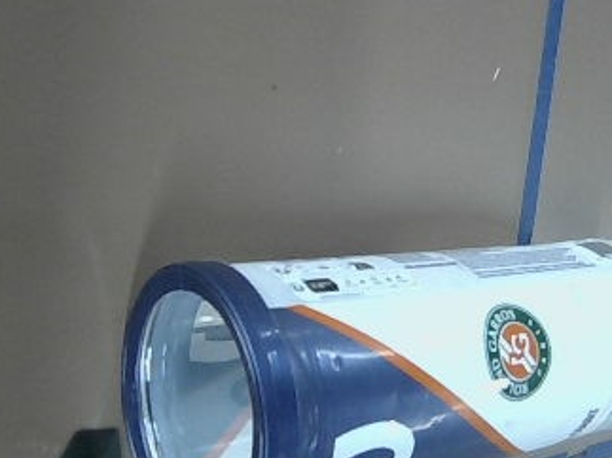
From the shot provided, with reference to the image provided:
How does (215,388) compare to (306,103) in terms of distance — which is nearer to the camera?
(215,388)

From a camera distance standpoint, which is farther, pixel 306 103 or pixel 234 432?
pixel 306 103

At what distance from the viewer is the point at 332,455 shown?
0.23m

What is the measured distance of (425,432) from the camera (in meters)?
0.25

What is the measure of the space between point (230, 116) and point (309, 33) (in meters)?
0.04

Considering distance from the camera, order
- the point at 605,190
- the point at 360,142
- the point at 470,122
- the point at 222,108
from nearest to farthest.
the point at 222,108 → the point at 360,142 → the point at 470,122 → the point at 605,190

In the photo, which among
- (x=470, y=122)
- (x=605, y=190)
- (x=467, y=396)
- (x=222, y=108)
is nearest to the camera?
(x=467, y=396)

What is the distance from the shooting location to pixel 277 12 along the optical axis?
0.29 meters

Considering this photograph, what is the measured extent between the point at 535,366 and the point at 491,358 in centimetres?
2.1

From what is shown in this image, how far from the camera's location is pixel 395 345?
24.4 centimetres

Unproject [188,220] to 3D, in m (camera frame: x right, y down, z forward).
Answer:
(-0.037, -0.003, 0.281)

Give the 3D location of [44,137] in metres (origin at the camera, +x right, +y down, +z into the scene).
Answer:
(-0.073, -0.026, 0.249)

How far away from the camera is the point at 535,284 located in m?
0.29

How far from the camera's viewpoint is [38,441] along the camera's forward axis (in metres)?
0.26

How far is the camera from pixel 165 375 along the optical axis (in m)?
0.27

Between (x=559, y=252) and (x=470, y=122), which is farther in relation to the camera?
(x=470, y=122)

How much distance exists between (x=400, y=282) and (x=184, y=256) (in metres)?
0.07

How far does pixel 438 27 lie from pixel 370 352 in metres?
0.15

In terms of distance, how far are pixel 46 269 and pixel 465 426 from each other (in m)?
0.13

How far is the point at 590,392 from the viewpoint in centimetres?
29.8

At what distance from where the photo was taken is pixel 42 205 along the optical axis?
25.2 cm

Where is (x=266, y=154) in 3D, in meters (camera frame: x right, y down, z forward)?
(-0.013, -0.025, 0.295)

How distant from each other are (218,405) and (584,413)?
12.7 centimetres
